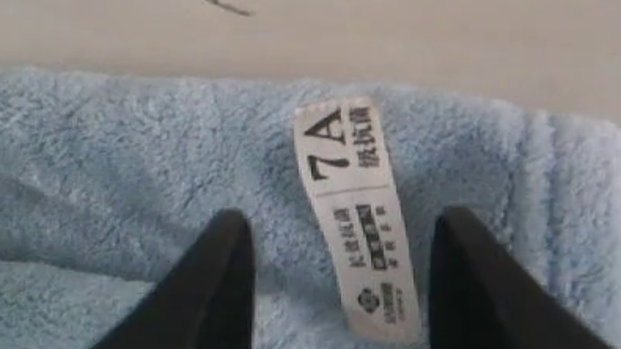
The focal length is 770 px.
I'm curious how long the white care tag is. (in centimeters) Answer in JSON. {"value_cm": 5.9}
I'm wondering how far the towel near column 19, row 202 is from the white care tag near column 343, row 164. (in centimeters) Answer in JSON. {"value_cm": 10.2}
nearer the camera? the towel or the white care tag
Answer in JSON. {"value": "white care tag"}
